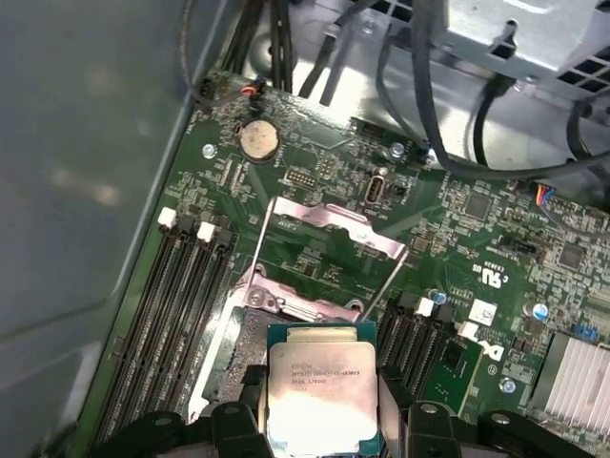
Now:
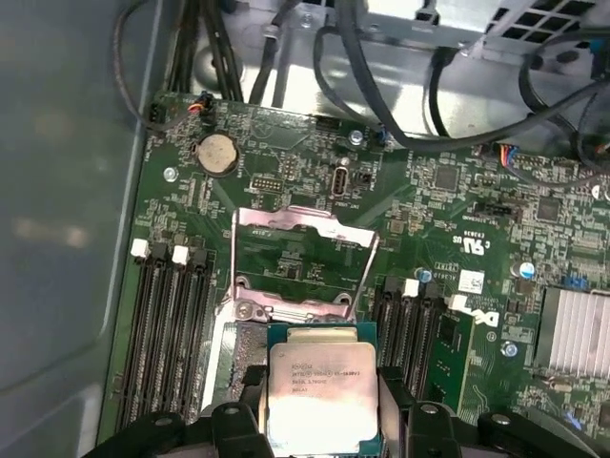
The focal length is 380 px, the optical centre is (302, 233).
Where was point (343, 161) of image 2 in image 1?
[381, 171]
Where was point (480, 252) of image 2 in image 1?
[497, 285]
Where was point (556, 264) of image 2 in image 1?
[568, 311]
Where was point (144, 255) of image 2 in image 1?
[170, 225]
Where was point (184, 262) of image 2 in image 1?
[208, 240]
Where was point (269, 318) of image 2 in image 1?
[279, 310]
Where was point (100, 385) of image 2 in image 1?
[101, 344]
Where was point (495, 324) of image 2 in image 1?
[498, 358]
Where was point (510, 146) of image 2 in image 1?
[547, 187]
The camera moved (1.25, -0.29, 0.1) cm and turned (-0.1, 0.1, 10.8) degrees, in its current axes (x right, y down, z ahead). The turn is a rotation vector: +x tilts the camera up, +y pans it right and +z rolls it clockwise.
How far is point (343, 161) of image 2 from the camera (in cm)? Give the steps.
Match in image 1: (381, 171)
Lens distortion: small
With the camera's turn undone = (381, 171) rotated by (0.1, -0.1, -10.8) degrees = (367, 157)
Disparity in x = 367 - 343 = 24 px
Pixels from centre = 367 - 302 = 65 px
Depth = (focal length * move right - pixels from centre * move ahead) / disparity = (380 * 1.25 - 65 * 0.1) / 24 = (475 - 6.5) / 24 = 468.5 / 24 = 19.5 cm
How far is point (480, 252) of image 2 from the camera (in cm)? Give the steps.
Match in image 1: (497, 285)
Lens distortion: small
With the camera's turn undone = (497, 285) rotated by (0.1, -0.1, -10.8) degrees = (502, 247)
Disparity in x = 502 - 480 = 22 px
Pixels from centre = 502 - 302 = 200 px
Depth = (focal length * move right - pixels from centre * move ahead) / disparity = (380 * 1.25 - 200 * 0.1) / 22 = (475 - 20) / 22 = 455 / 22 = 20.7 cm
